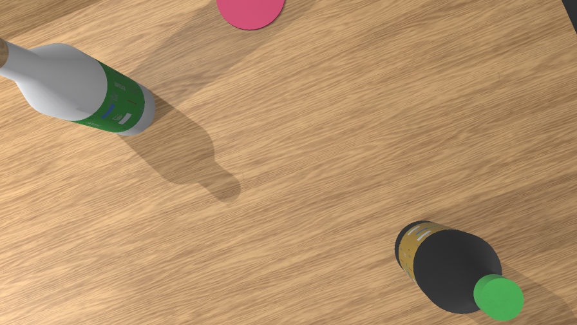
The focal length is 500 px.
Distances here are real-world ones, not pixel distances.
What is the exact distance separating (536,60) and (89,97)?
553 millimetres

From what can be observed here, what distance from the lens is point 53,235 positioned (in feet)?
2.291

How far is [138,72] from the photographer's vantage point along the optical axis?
0.701m

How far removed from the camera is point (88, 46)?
710 millimetres

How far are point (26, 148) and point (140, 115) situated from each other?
0.194 meters

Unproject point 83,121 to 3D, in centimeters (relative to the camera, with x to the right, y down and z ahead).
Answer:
(-22.9, -4.6, 55.7)

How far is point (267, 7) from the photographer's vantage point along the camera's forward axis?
68.6cm

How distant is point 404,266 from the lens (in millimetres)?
583

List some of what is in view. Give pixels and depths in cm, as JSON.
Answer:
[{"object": "bottle", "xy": [456, 271], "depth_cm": 42.3}]

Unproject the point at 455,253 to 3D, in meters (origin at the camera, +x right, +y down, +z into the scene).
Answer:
(0.148, 0.080, 0.441)

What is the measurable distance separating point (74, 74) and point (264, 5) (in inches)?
11.55

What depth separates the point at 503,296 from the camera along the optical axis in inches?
13.96

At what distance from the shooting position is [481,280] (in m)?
0.369

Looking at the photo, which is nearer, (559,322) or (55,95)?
(55,95)

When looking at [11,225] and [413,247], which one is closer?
[413,247]

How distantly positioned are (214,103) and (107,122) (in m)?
0.153

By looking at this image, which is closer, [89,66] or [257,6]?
[89,66]

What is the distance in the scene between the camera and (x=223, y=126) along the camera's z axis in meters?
0.686
